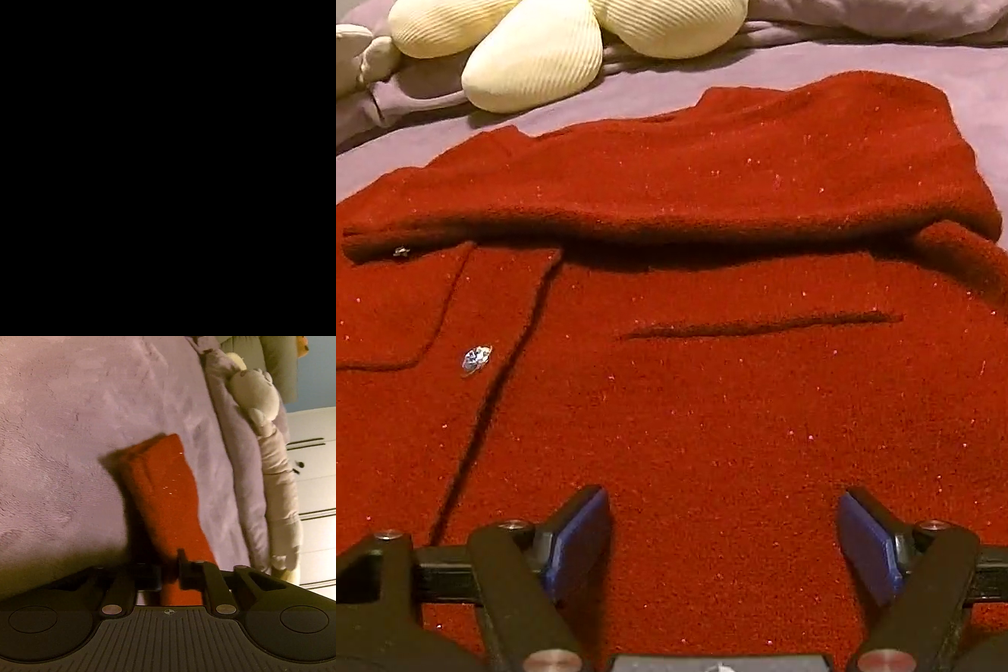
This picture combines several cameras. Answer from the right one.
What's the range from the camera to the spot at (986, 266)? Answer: 188 millimetres
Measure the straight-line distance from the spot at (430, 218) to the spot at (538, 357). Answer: 155 millimetres
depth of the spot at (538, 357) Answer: 206 millimetres
